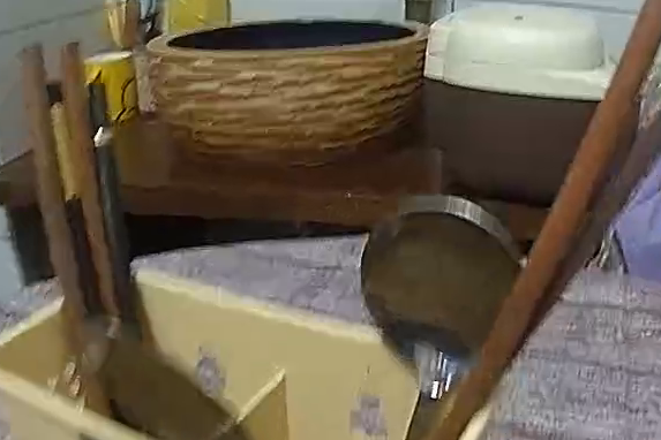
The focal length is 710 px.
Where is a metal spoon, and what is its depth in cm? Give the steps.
Location: (442, 263)
Edge pixels: (363, 292), (478, 350)
Span in pixels = √((478 - 363)² + (350 - 292)²) = 129 px
Physical span ≈ 3.3 cm
Distance = focal length · physical span / span in pixels = 710 · 3.3 / 129 = 18.2 cm
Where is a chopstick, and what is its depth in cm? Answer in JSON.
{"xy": [615, 118], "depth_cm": 14.1}
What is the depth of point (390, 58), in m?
0.783
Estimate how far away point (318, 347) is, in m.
0.214
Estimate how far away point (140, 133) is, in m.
1.011
